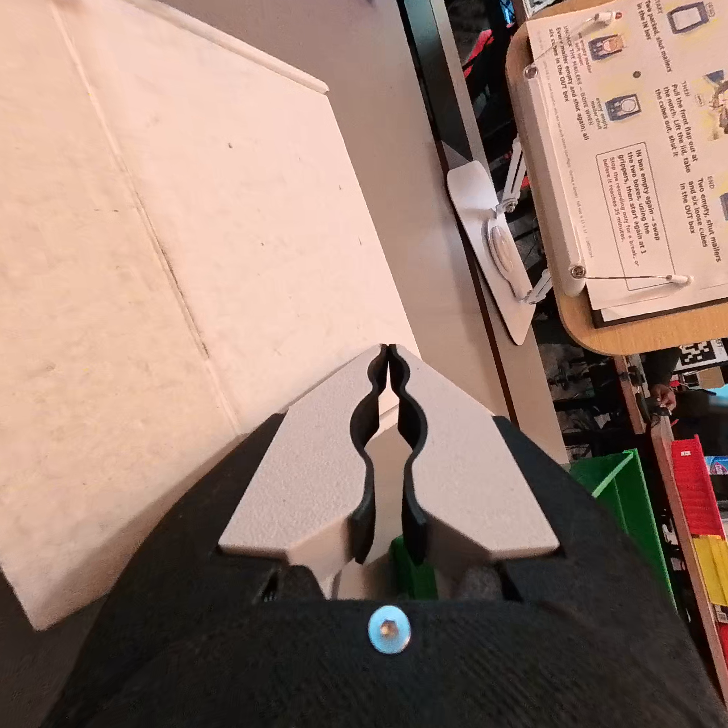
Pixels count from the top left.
The instruction sheet at pixel x=679, y=136 or the mailer box at pixel x=146, y=229: which one is farther away from the camera? instruction sheet
Say the depth of pixel x=472, y=47. I need it in millimetres. Leave out the unit. 2322
Is the separation between pixel x=52, y=353 and the camera under 40 mm? Answer yes or no. No.
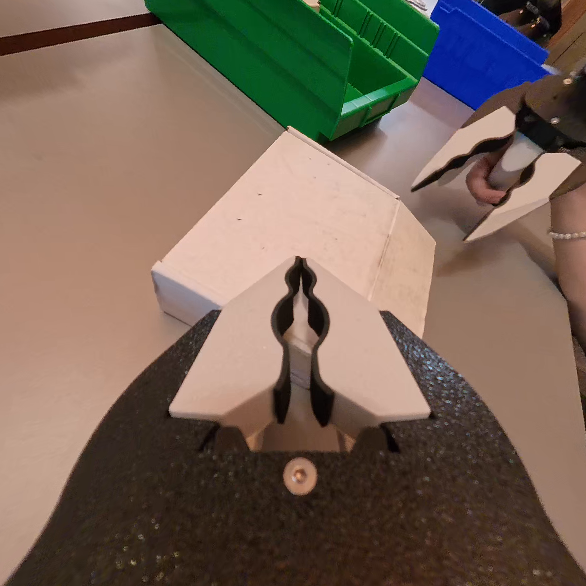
The green bin at pixel x=294, y=34 or the white mailer box at pixel x=294, y=210: which one is farther away from the camera? green bin
Say the depth of the blue bin at pixel x=476, y=52. I need it in millimetres. Leave out the unit. 480
Is the separation between pixel x=153, y=412 and the camera under 130 mm? Answer yes or no. Yes.
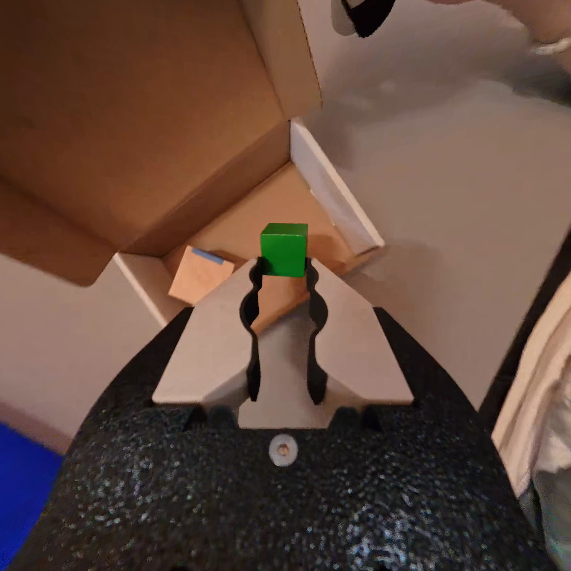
Pixel x=495, y=92 or the open mailer box at pixel x=333, y=191: which one is farther away from the camera? pixel x=495, y=92
Say the depth of the raised lid at pixel x=129, y=117. I need it in millimetres. Leave out the unit. 119
Is the separation between the brown cardboard-coloured cube at pixel x=197, y=278 and the camera under 80 mm? Answer yes or no. No.
